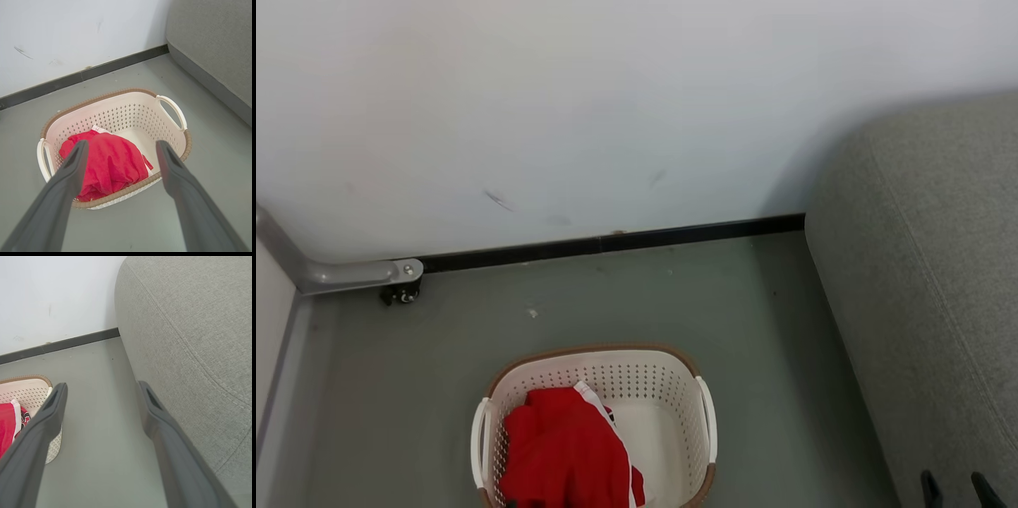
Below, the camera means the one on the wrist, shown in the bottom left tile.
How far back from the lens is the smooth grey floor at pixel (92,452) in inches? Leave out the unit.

18.3

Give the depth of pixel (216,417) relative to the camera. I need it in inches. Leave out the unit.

7.8

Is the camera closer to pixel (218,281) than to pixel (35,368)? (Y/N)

Y.

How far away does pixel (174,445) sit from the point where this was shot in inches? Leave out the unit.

2.8

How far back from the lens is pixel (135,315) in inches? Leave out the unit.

13.3

